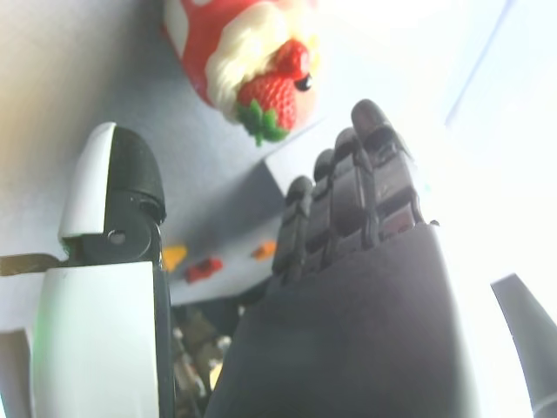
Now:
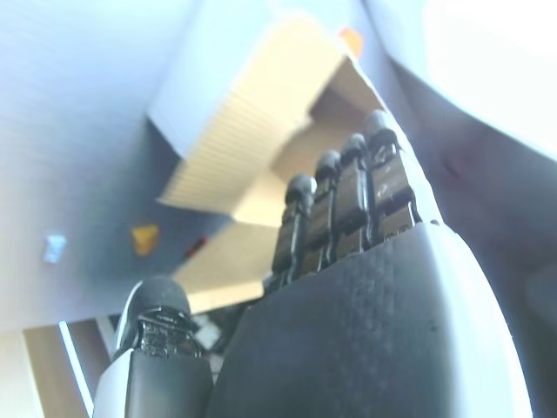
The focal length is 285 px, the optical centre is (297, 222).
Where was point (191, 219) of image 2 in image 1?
[215, 242]
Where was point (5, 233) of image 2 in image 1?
[35, 245]
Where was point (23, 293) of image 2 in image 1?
[2, 301]
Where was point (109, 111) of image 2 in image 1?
[235, 150]
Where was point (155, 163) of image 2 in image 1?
[231, 197]
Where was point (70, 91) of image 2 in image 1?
[220, 127]
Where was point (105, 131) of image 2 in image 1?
[217, 166]
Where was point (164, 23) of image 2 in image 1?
[338, 90]
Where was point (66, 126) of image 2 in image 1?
[189, 156]
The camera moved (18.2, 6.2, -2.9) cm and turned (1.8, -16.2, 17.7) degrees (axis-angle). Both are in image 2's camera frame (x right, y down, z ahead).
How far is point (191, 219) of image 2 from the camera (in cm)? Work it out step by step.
Same point in image 1: (215, 242)
Lens distortion: small
Without the rotation = (215, 242) rotated by (-1.8, 16.2, -17.7) degrees = (307, 261)
Disparity in x = 307 - 191 = 116 px
Pixels from centre = 307 - 297 = 10 px
Depth = (focal length * move right - pixels from centre * move ahead) / disparity = (285 * 18.2 - 10 * (-2.9)) / 116 = (5187 - (-29)) / 116 = 5216 / 116 = 45.0 cm
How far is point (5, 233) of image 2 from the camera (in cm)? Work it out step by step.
Same point in image 1: (35, 245)
Lens distortion: too large to triangulate
Depth by eye ~ 28.4 cm
